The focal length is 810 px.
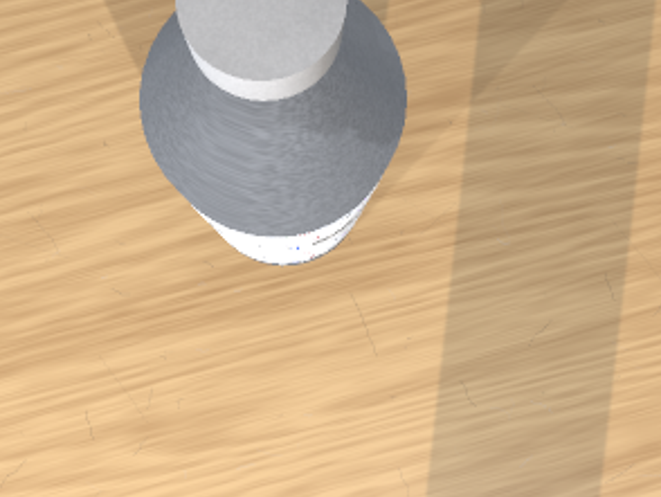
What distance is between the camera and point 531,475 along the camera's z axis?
34.4 cm

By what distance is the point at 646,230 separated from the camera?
13.93 inches

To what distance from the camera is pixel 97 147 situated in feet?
1.142

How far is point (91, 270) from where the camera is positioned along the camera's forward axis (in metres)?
0.344

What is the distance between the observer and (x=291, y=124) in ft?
0.549

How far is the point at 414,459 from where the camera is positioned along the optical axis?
34.2 cm

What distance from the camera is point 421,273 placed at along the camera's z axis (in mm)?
349

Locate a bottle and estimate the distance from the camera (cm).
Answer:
(273,48), 13.9 cm

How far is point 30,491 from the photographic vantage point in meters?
0.336

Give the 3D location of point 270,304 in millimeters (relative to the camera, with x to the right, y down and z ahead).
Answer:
(-25, 23, 345)

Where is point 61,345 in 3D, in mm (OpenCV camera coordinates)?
(-112, 40, 341)

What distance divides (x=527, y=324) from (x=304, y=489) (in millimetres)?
115
